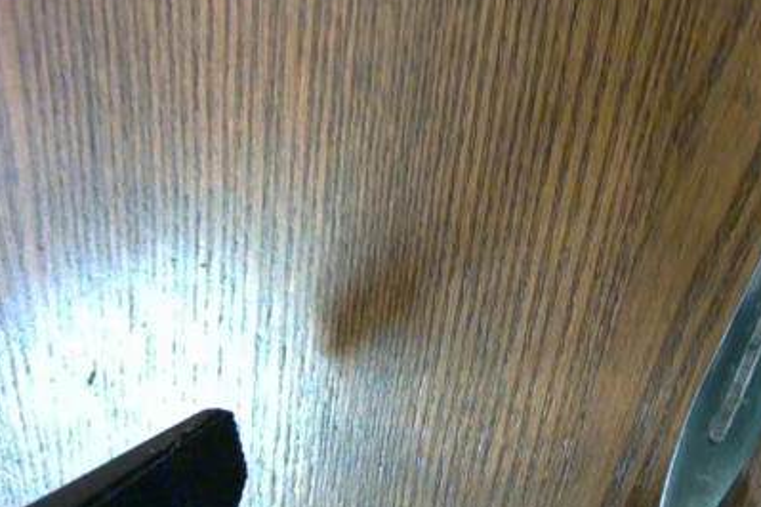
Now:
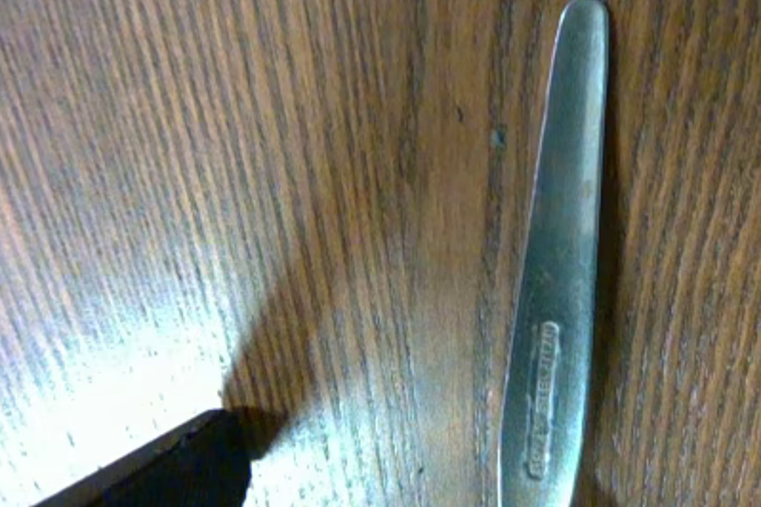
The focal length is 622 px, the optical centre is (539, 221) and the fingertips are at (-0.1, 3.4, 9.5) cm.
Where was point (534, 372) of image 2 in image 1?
[744, 345]
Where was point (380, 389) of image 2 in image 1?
[576, 331]
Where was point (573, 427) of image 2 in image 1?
out of view
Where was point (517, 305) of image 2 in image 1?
[751, 280]
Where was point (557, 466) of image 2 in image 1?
[735, 436]
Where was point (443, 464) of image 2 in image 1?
[605, 414]
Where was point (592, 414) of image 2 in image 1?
out of view
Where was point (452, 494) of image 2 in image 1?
[602, 446]
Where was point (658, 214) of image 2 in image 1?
out of view
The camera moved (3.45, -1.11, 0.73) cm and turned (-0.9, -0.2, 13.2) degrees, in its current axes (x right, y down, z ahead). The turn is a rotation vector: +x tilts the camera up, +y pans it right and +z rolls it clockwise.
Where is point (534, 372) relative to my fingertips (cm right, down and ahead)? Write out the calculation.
Same point in image 1: (744, 345)
Lens distortion: small
Corrected for the turn = (744, 345) rotated by (0.9, 0.2, -13.2) degrees = (768, 285)
Disparity in x = 768 - 534 = 234 px
Pixels from centre = 768 - 539 = 229 px
Depth = (focal length * move right - pixels from centre * move ahead) / disparity = (622 * 3.45 - 229 * 0.73) / 234 = (2145.9 - 167.17) / 234 = 1978.73 / 234 = 8.5 cm
Right of the camera = (x - centre x) * depth / focal length = (534 - 539) * 8.5 / 622 = -0.1 cm
Down from the camera = (y - centre y) * depth / focal length = (372 - 221) * 8.5 / 622 = 2.1 cm
From the fingertips = (right, down, depth) - fingertips = (-0.1, 2.1, 8.5) - (-0.1, 3.4, 9.5) = (0.0, -1.3, -1.0) cm
Between the fingers? maybe
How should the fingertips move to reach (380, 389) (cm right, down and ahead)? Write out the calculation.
Same point in image 1: (576, 331)
Lens distortion: small
Corrected for the turn = (576, 331) rotated by (0.9, 0.2, -13.2) degrees = (601, 310)
Disparity in x = 601 - 380 = 221 px
Pixels from centre = 601 - 539 = 62 px
Depth = (focal length * move right - pixels from centre * move ahead) / disparity = (622 * 3.45 - 62 * 0.73) / 221 = (2145.9 - 45.26) / 221 = 2100.64 / 221 = 9.5 cm
Right of the camera = (x - centre x) * depth / focal length = (380 - 539) * 9.5 / 622 = -2.4 cm
Down from the camera = (y - centre y) * depth / focal length = (389 - 221) * 9.5 / 622 = 2.6 cm
From the fingertips = (right, down, depth) - fingertips = (-2.4, 2.6, 9.5) - (-0.1, 3.4, 9.5) = (-2.3, -0.8, 0.0) cm
Between the fingers? maybe
